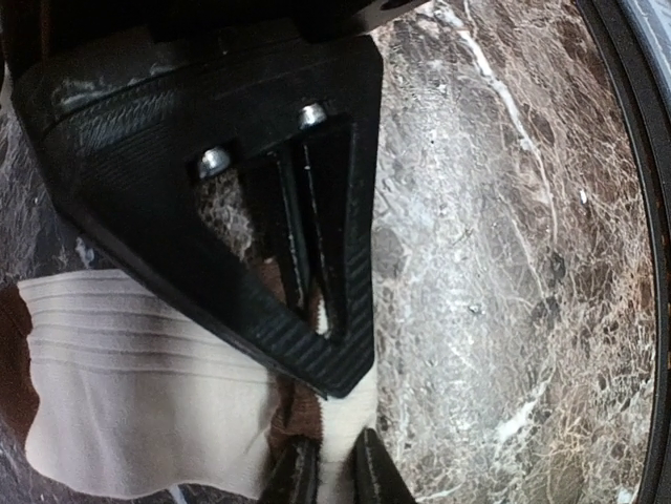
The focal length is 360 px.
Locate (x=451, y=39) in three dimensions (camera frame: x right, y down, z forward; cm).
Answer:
(5.1, -8.8, 12.4)

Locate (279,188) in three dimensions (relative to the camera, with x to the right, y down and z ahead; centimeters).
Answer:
(-1.1, -1.6, 8.5)

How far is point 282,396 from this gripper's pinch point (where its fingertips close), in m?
0.022

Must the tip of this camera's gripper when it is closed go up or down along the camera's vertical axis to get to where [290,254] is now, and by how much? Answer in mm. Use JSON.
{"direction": "up", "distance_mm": 54}

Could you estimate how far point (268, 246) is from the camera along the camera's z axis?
112mm

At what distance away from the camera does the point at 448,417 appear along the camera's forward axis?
10.7 cm

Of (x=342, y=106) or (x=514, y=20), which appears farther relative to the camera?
(x=514, y=20)

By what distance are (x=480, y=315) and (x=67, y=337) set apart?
0.147m

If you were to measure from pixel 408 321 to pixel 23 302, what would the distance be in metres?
0.146

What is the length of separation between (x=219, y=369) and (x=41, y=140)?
89 mm

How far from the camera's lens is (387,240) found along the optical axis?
0.113 meters

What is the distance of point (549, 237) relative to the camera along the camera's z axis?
0.115 metres

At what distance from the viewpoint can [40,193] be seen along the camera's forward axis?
0.112 metres

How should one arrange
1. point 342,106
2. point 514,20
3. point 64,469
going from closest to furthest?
point 342,106, point 64,469, point 514,20

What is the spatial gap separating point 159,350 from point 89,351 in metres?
0.030

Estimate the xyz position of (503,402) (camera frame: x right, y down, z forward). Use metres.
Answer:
(0.062, 0.052, 0.108)

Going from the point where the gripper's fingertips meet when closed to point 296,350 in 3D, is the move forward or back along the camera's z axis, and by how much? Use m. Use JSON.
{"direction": "back", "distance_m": 0.023}

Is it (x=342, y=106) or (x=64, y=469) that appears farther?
(x=64, y=469)

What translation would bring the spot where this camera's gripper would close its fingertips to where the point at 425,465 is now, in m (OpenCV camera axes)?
(0.031, 0.018, 0.012)

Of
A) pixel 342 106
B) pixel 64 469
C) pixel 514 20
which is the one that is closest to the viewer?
pixel 342 106

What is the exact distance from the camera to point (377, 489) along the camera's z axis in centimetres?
6.2

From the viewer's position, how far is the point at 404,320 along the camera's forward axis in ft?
0.363

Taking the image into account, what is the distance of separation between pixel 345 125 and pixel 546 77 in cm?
12.0

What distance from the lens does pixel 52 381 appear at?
10.3 centimetres

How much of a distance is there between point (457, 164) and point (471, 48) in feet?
0.181

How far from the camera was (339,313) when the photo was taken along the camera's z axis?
3.12 inches
